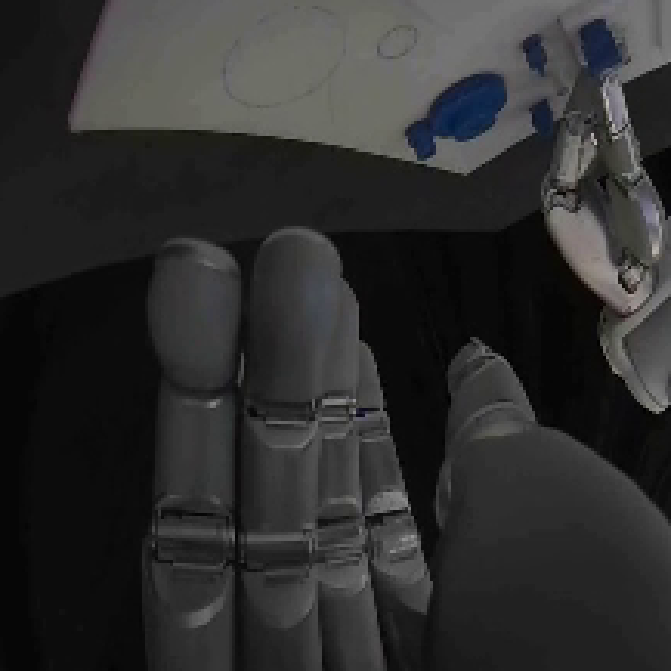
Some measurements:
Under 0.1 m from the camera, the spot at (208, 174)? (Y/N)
N
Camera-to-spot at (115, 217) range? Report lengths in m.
0.262 m
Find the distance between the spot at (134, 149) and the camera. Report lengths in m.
0.217 m
